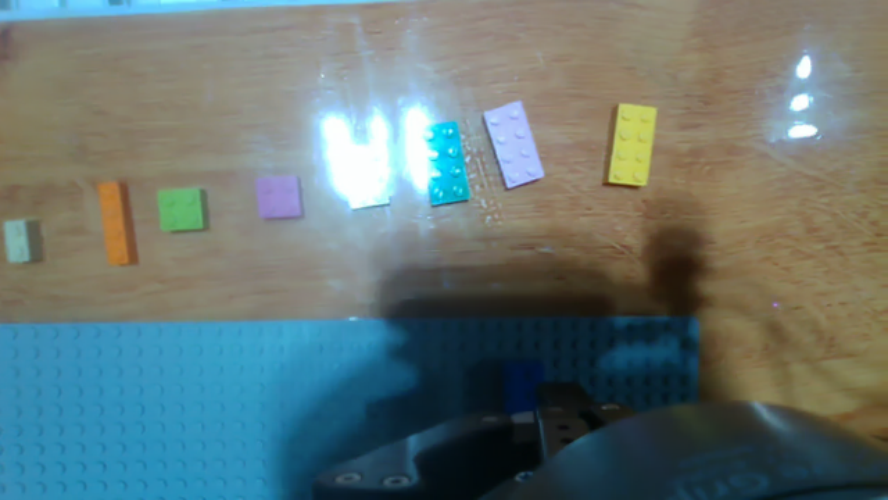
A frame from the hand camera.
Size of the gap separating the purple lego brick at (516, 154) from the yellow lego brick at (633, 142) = 2.7 cm
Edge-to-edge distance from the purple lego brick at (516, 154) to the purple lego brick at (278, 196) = 7.8 cm
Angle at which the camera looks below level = 85 degrees
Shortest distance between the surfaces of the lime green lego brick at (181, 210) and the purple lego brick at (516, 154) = 11.5 cm
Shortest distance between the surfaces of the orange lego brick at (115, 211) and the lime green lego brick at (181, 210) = 1.3 cm
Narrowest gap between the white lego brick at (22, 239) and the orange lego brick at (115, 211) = 2.7 cm
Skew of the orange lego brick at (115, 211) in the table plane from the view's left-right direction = 85 degrees
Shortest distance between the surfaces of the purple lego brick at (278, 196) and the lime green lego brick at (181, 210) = 2.1 cm
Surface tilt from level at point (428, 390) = 1 degree
